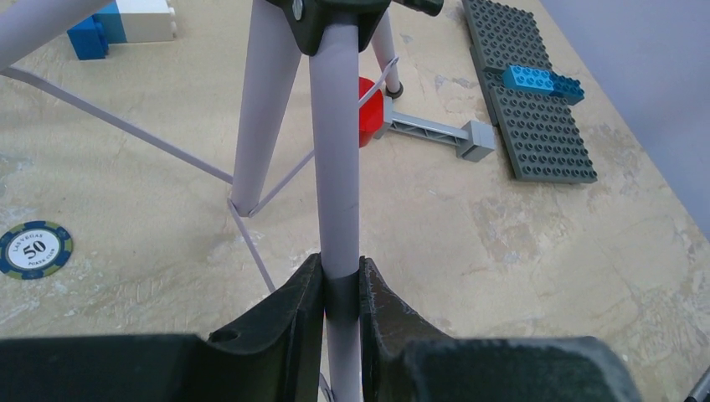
What is the distance between the music stand at x=336, y=167 and pixel x=220, y=280, measured point to point? -> Roughly 207 mm.
Compute the depth of the music stand at x=336, y=167 in camera coordinates. -> Roughly 105 mm.
What's the camera depth reading for pixel x=217, y=104? -> Roughly 327 mm.
Which is at less depth: pixel x=150, y=318 or pixel x=634, y=326? -> Pixel x=150, y=318.
how far away is pixel x=658, y=69 from the camera in this shot -> Roughly 538 mm.
Looking at this photo, what's the depth of pixel x=683, y=208? -> Roughly 543 mm.
Distance of pixel x=213, y=310 from the lens? -> Roughly 264 mm.
